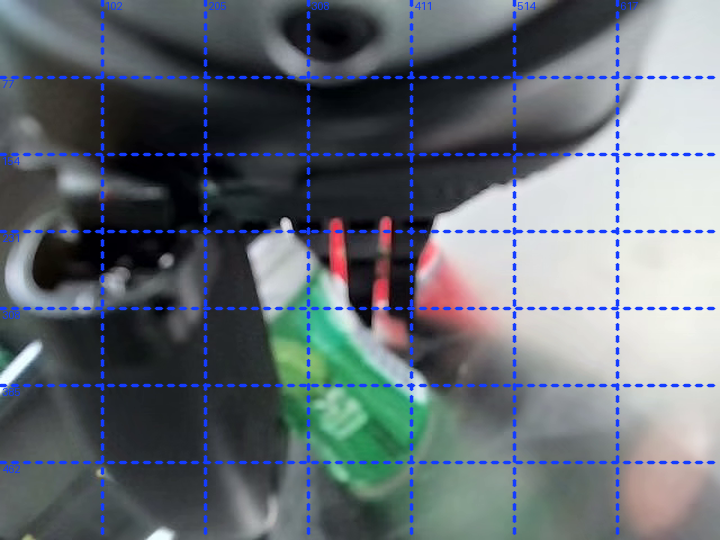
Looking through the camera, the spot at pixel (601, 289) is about 12.1 centimetres away.
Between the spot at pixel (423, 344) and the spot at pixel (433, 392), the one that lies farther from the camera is the spot at pixel (423, 344).
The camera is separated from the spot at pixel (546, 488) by 9.2 centimetres.
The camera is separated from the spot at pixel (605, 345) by 11.0 centimetres.
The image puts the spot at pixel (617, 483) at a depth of 8.7 centimetres.
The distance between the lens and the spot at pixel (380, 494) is 9.4 centimetres.
